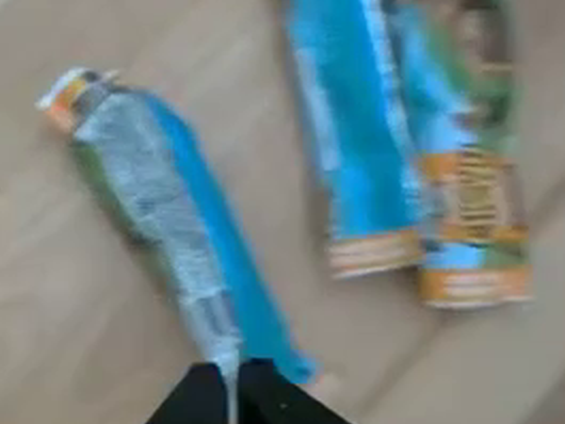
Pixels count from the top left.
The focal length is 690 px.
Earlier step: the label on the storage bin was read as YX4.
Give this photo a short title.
Wrapped bars on a light surface
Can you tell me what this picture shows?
A blurry view of three blue, orange and green wrapped packets on a light tan surface, with black gripper tips at the bottom edge.
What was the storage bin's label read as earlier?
The storage bin's label was read as YX4.
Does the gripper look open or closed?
The gripper looks closed or nearly closed, with its black tips close together.
The blue bar located at (175,226) is how far from the camera? Measure in centimeters. Leave out the unit.
22.5
